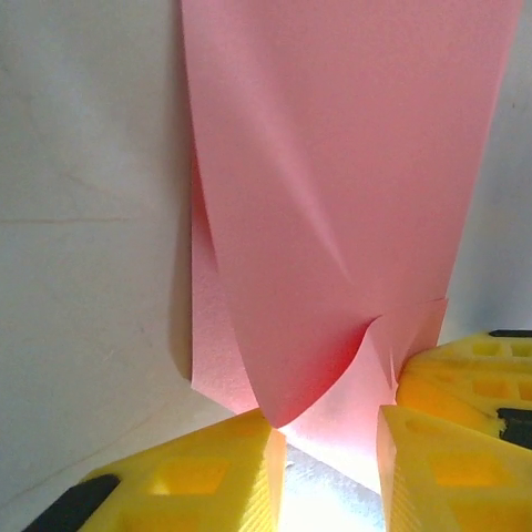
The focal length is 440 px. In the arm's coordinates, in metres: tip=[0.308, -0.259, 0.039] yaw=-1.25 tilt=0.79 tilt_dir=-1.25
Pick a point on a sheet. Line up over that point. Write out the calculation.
Sheet: at (334, 200)
Where the gripper would land: (269, 382)
Error right in the image: about 0.022 m
Error up in the image: about 0.041 m
Image right, in the arm's axes = (cos(yaw), sin(yaw)) = (cos(-1.25), sin(-1.25)) = (0.315, -0.949)
Image up, in the arm's axes = (-sin(yaw), cos(yaw)) = (0.949, 0.315)
Move = error right * image right + error up * image up = 0.022 * (0.315, -0.949) + 0.041 * (0.949, 0.315) = (0.046, -0.008) m
Goal = tip + move = (0.308, -0.259) + (0.046, -0.008) = (0.354, -0.267) m
Length of the move = sqrt(0.046^2 + (-0.008)^2) = 0.047 m
Already lined up (within 0.02 m)? 0.047 >= 0.02, so no
